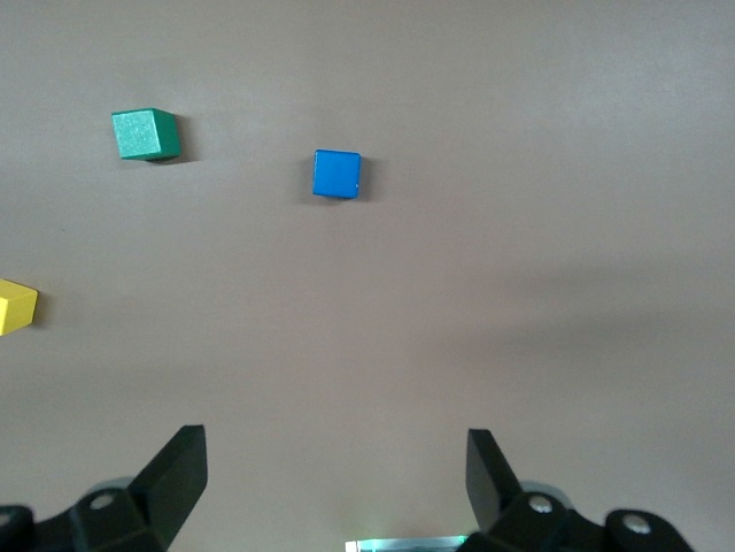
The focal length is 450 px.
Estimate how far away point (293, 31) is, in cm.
50.7
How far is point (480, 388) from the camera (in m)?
0.597
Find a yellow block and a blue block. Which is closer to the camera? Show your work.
Yellow block: pixel (16, 306), depth ≈ 54.4 cm
Blue block: pixel (338, 174), depth ≈ 48.7 cm
Compare the depths: 48.7 < 54.4
Closer to the camera: blue block
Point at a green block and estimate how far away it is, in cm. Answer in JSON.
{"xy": [145, 132], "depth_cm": 48.8}
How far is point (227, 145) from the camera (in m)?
0.535
